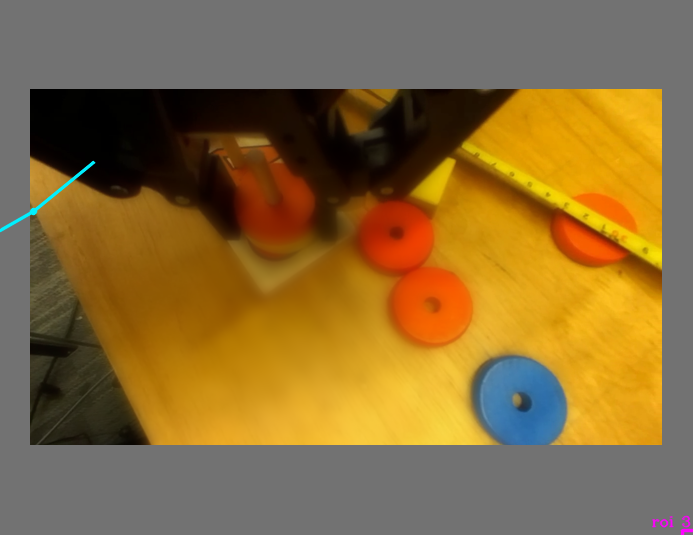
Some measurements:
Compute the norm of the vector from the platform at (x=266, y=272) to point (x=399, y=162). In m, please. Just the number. 0.089
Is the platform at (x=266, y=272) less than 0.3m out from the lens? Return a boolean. true
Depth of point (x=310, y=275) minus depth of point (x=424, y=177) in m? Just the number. 0.067
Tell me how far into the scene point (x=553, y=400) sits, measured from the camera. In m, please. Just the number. 0.149
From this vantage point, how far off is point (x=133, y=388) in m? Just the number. 0.162
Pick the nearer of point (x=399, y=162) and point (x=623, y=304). point (x=399, y=162)
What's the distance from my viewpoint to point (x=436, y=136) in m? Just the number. 0.093
